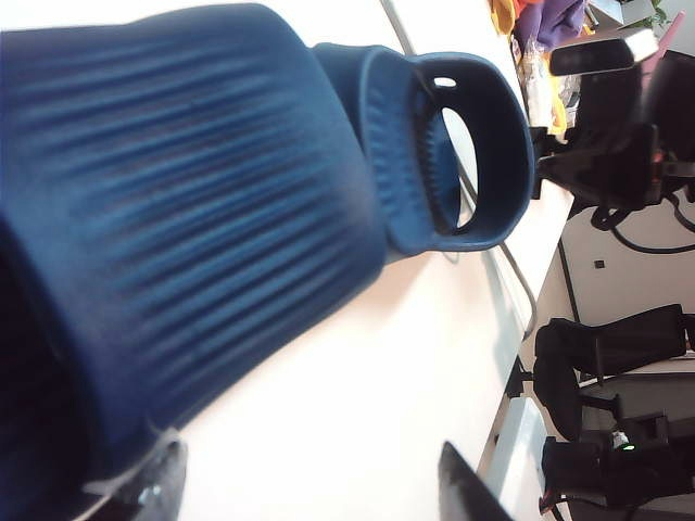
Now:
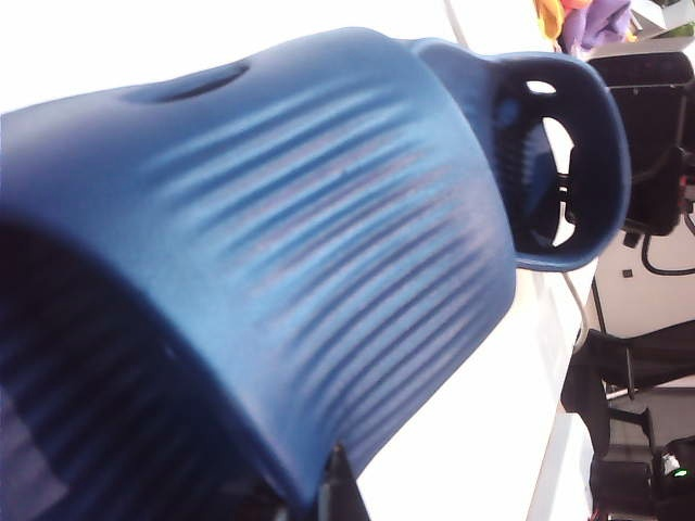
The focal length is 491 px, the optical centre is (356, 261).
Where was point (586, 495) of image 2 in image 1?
[538, 475]
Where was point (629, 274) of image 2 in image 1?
[601, 264]
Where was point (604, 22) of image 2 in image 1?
[559, 17]
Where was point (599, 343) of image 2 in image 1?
[570, 333]
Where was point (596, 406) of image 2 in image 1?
[567, 394]
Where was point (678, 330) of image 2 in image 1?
[645, 318]
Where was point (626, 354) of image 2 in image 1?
[594, 342]
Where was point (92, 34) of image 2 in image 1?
out of view
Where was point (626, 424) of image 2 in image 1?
[598, 411]
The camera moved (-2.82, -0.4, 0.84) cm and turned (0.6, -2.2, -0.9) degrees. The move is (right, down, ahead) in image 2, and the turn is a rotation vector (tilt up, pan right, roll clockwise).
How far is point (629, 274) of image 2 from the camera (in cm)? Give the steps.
In image 1: (601, 264)
Lens distortion: small
Without the rotation = (601, 264) rotated by (-0.6, 2.2, 0.9) degrees = (625, 273)
Disparity in x = 625 - 629 = -4 px, too small to triangulate
Estimated depth ≈ 466.9 cm
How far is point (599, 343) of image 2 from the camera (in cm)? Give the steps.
In image 1: (570, 333)
Lens distortion: small
Without the rotation = (570, 333) rotated by (-0.6, 2.2, 0.9) degrees = (592, 343)
Disparity in x = 592 - 599 = -7 px, too small to triangulate
Estimated depth ≈ 248.3 cm
